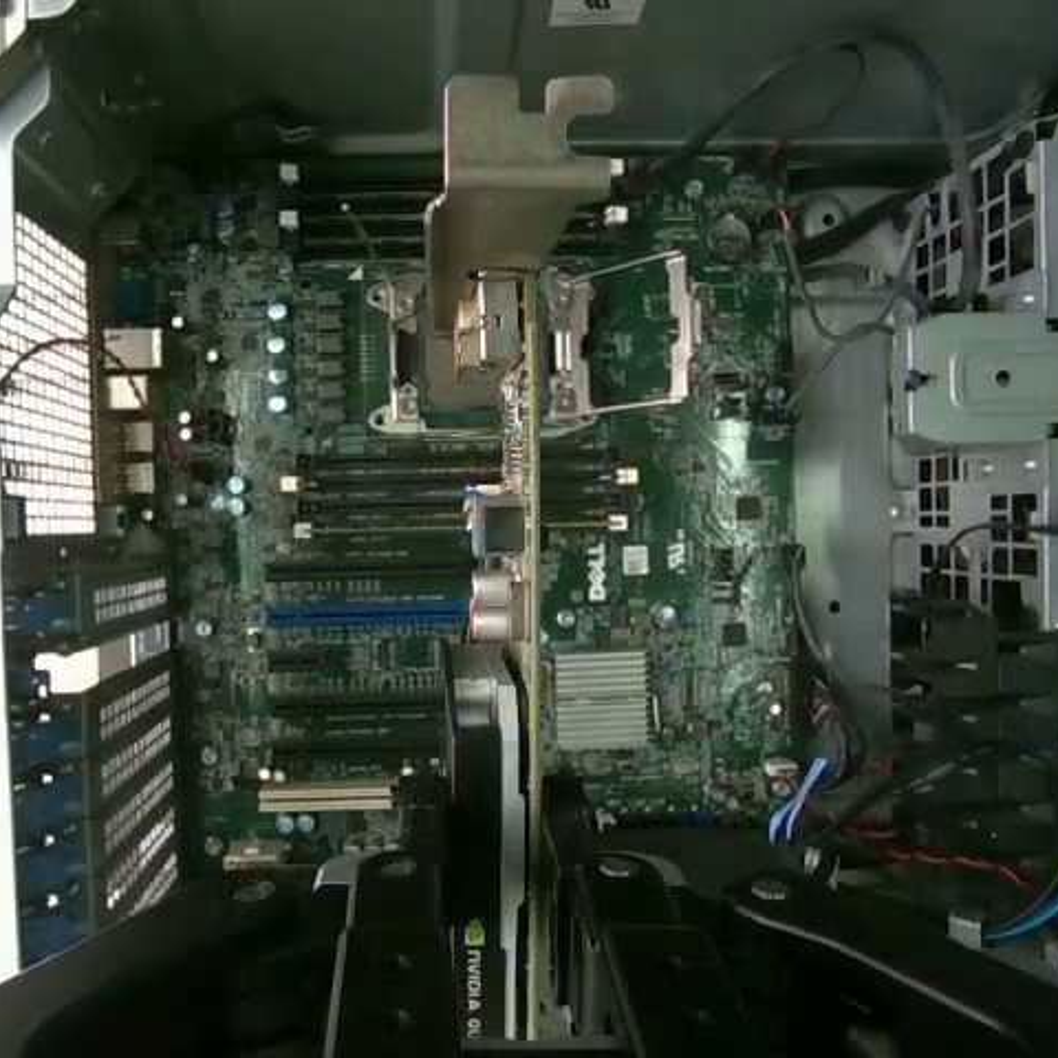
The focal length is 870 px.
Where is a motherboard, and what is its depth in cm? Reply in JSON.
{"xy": [311, 468], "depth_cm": 38.3}
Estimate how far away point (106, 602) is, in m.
0.312
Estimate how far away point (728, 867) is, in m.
0.367
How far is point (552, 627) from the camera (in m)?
0.399
